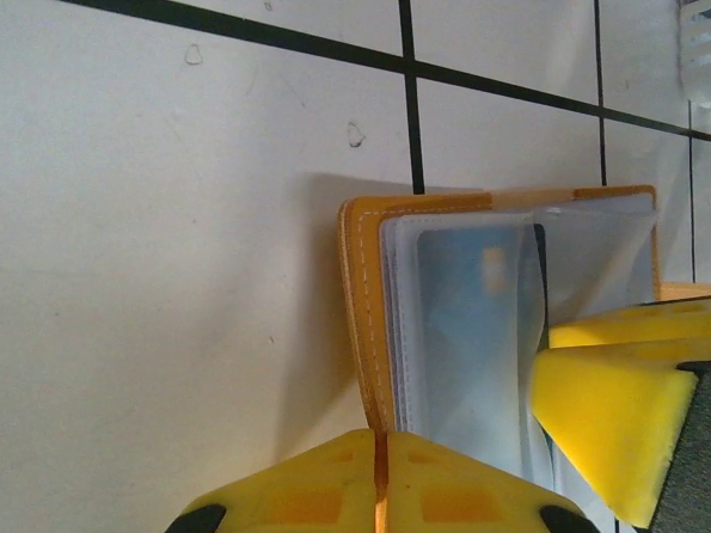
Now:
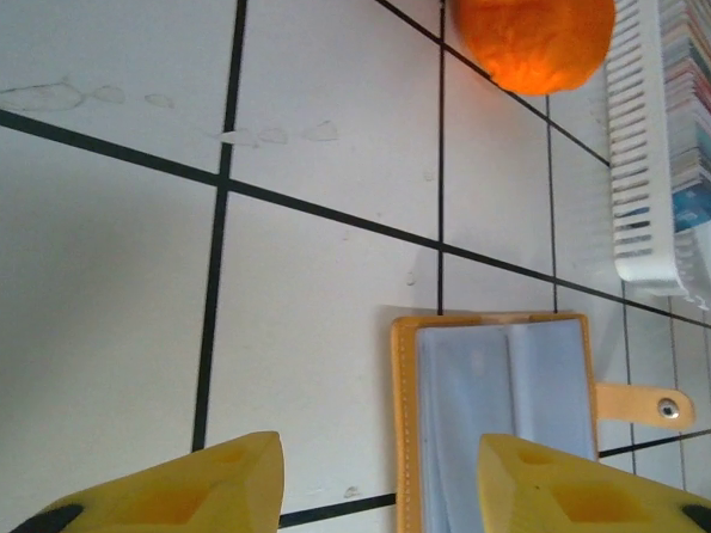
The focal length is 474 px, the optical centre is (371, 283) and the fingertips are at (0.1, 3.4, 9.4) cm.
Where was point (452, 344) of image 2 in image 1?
[445, 242]
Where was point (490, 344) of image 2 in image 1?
[511, 240]
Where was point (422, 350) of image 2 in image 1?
[394, 254]
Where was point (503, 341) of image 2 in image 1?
[532, 233]
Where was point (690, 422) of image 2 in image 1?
out of view
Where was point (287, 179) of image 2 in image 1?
out of view
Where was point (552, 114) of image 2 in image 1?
out of view
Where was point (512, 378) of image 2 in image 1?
[546, 285]
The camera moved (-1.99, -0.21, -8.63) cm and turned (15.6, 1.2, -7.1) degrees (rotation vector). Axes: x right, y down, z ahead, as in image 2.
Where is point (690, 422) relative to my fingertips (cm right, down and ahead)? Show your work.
In image 1: out of view, so can't triangulate
Depth ≈ 24.6 cm
Right of the camera ≈ 16.7 cm
Down from the camera ≈ 7.3 cm
From the fingertips = (right, down, depth) − fingertips = (16.7, 7.3, 24.6) − (0.1, 3.4, 9.4) = (16.6, 3.9, 15.2) cm
Is that point where the fingertips would close? no
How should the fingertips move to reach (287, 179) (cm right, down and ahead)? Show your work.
In image 1: out of view, so can't triangulate
Depth ≈ 15.7 cm
Right of the camera = (x − centre x) × depth ÷ focal length = (287 − 371) × 15.7 ÷ 474 = -2.8 cm
Down from the camera = (y − centre y) × depth ÷ focal length = (179 − 283) × 15.7 ÷ 474 = -3.4 cm
From the fingertips = (right, down, depth) − fingertips = (-2.8, -3.4, 15.7) − (0.1, 3.4, 9.4) = (-2.9, -6.8, 6.3) cm
Is that point where the fingertips would close? no
